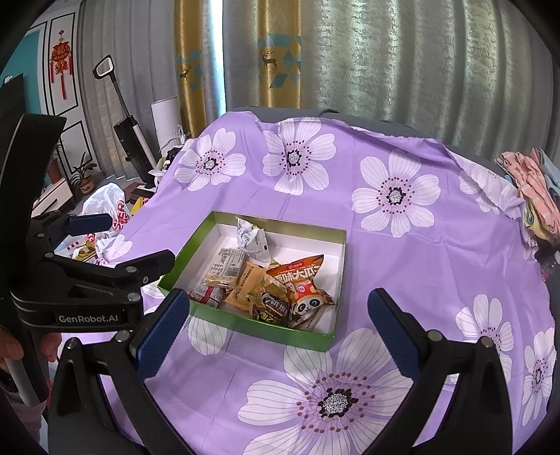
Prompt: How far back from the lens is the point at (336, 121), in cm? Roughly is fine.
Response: 50 cm

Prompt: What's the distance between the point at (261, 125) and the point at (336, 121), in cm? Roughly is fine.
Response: 20 cm

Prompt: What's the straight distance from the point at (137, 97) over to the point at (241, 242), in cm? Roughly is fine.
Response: 152 cm

